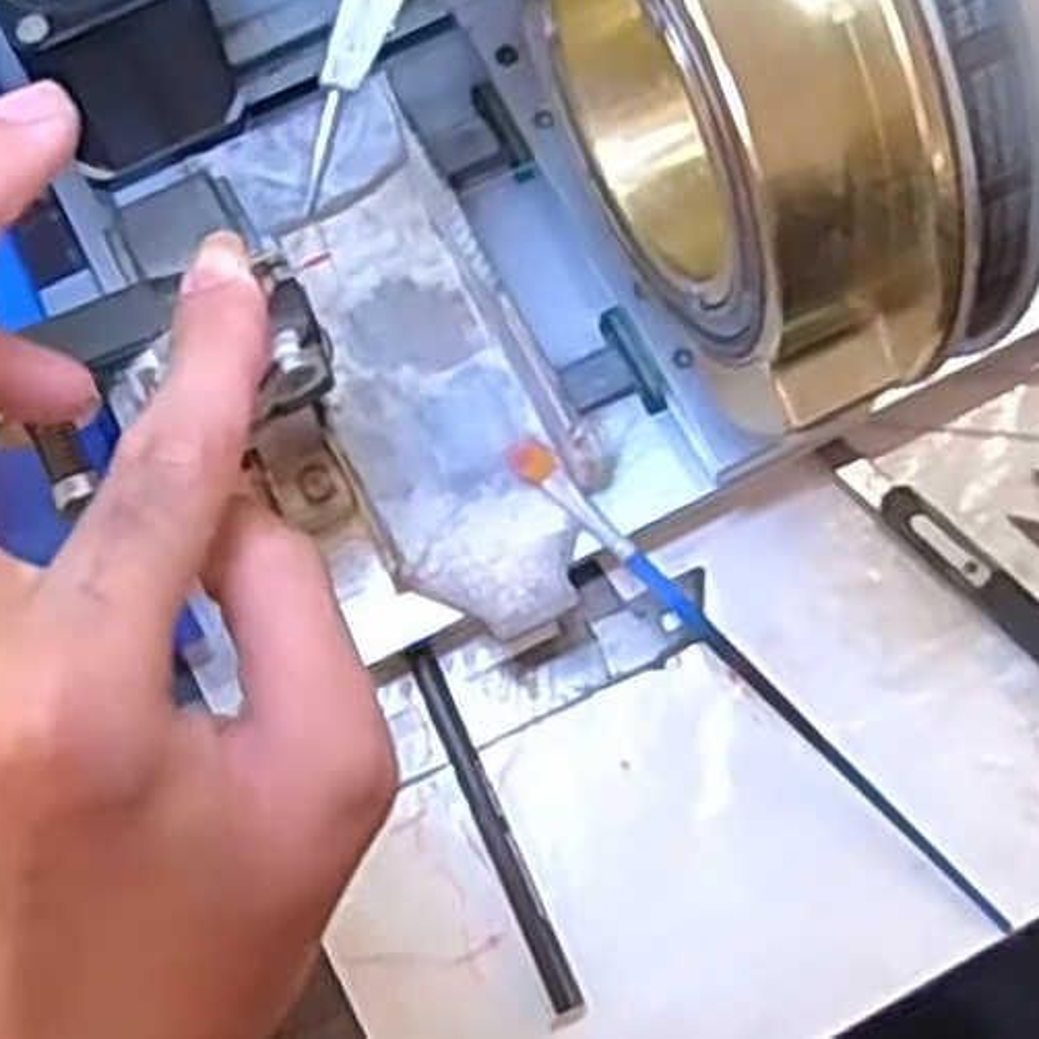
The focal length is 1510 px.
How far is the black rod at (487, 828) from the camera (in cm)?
36.8
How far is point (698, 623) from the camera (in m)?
0.364
